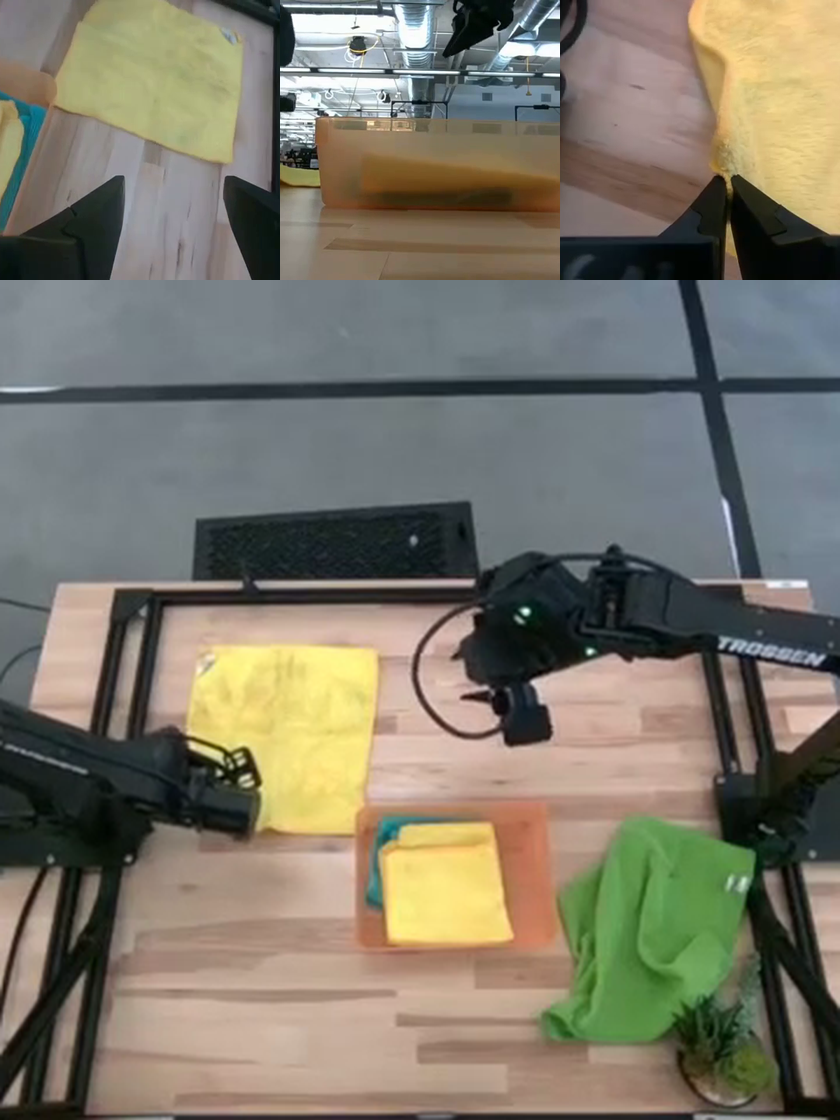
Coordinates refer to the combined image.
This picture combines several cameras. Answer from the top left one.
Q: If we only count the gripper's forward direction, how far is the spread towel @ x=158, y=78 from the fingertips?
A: About 33.5 centimeters.
